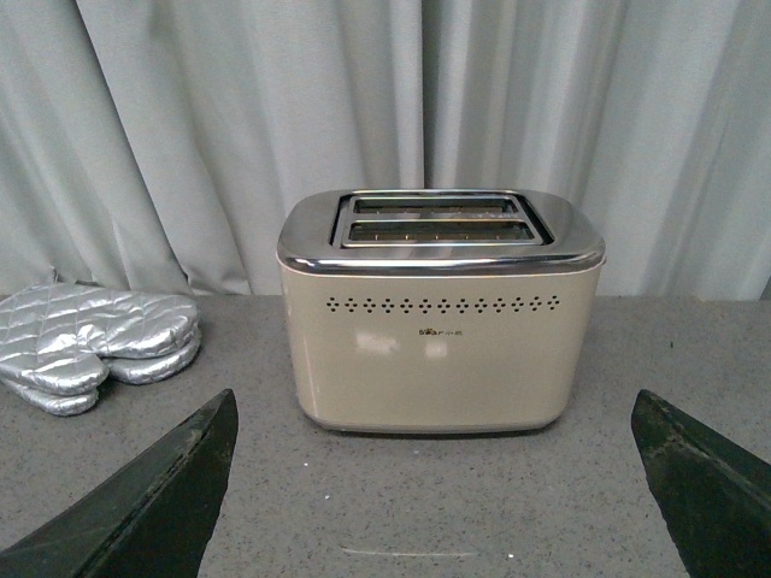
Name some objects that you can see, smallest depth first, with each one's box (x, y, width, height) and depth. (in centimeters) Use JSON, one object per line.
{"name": "cream toaster", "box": [277, 189, 328, 245], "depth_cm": 34.5}
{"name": "silver oven mitt", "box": [0, 283, 200, 131], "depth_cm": 49.7}

